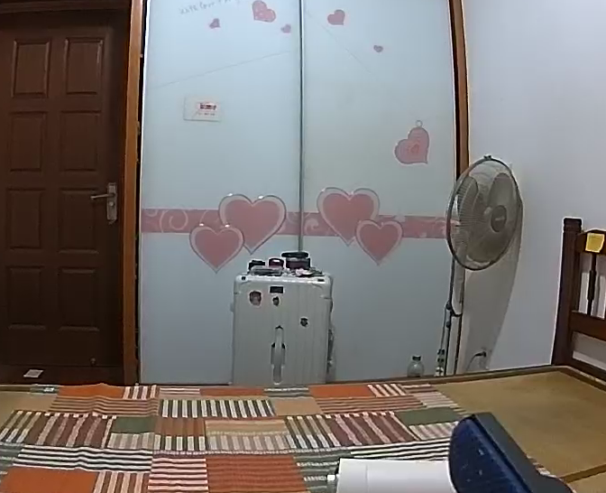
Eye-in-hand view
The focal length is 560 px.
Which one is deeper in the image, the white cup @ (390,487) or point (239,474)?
point (239,474)
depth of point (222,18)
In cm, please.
Depth: 230.0 centimeters.
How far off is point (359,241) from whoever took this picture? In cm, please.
The depth is 248.5 centimeters.
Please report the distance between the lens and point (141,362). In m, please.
It's about 2.293 meters away.
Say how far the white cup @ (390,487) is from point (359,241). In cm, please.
That's roughly 204.0 centimeters.
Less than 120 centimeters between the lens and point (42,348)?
no
